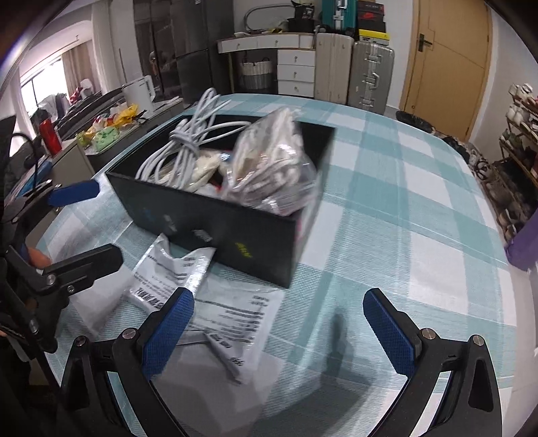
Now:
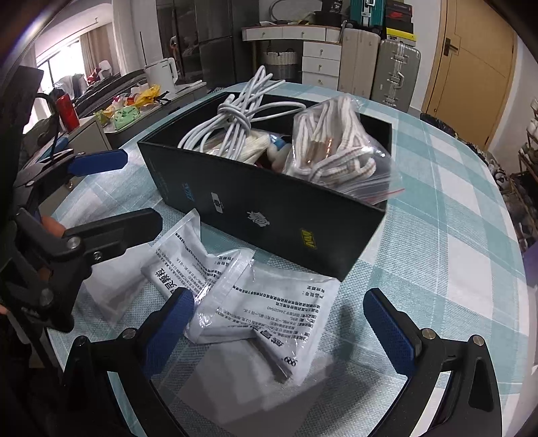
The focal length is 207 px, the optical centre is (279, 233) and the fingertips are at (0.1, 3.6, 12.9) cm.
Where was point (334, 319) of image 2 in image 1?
[280, 324]
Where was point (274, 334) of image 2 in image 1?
[224, 338]
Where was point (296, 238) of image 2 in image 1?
[236, 251]
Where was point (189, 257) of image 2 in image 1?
[162, 272]
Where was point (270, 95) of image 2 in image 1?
[221, 115]
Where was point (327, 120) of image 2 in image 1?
[262, 136]
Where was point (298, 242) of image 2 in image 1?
[239, 254]
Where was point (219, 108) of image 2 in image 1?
[170, 135]
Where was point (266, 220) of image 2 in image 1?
[209, 236]
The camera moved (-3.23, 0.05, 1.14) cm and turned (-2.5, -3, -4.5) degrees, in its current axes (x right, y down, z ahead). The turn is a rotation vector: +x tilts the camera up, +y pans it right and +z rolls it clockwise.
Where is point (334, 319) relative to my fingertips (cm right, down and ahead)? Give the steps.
Match in image 1: (280, 324)
Lens distortion: too large to triangulate
Estimated depth ≈ 12.3 cm
Right of the camera ≈ 3.6 cm
Down from the camera ≈ 5.6 cm
From the fingertips = (right, down, depth) − fingertips = (3.6, 5.6, 12.3) − (0.1, 3.6, 12.9) = (3.5, 2.0, -0.6) cm
Between the fingers? maybe
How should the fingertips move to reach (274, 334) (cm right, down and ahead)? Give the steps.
Match in image 1: (224, 338)
Lens distortion: too large to triangulate
Estimated depth ≈ 11.2 cm
Right of the camera ≈ -0.3 cm
Down from the camera ≈ 6.0 cm
From the fingertips = (right, down, depth) − fingertips = (-0.3, 6.0, 11.2) − (0.1, 3.6, 12.9) = (-0.4, 2.4, -1.7) cm
Between the fingers? no
